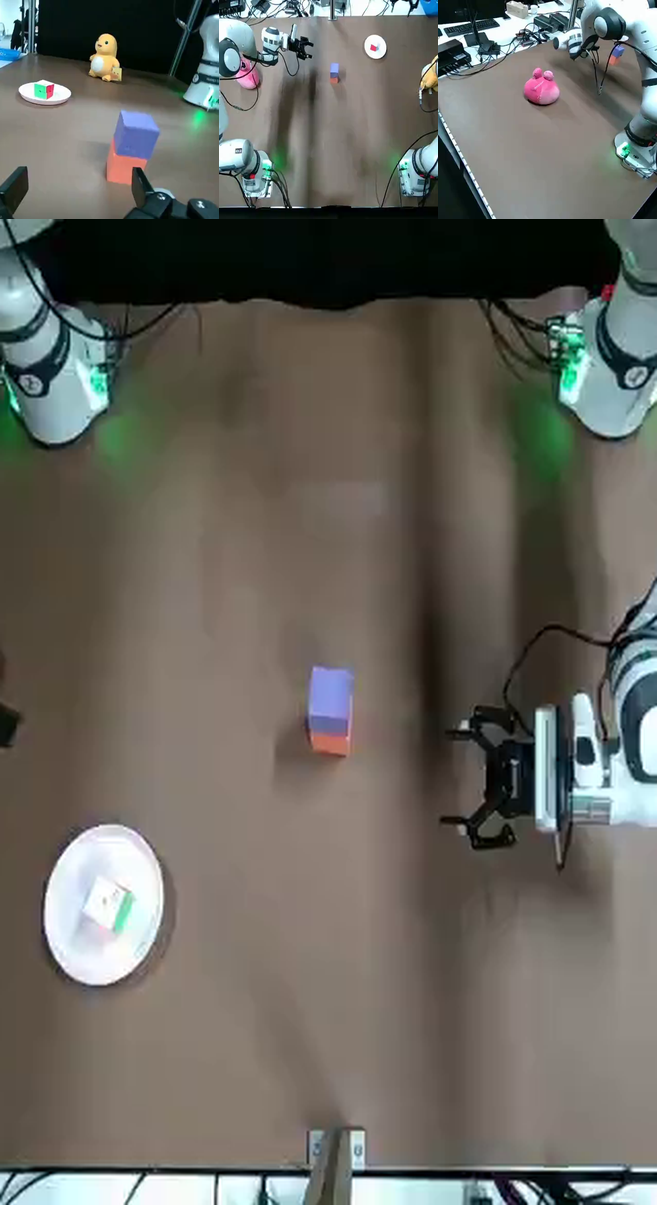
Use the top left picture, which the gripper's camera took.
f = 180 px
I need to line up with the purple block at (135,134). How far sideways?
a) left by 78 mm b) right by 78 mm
b
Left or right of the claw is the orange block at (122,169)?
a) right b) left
a
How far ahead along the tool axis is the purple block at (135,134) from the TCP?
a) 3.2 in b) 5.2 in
b
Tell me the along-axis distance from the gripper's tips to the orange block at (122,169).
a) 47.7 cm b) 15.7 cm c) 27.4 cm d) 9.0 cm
b
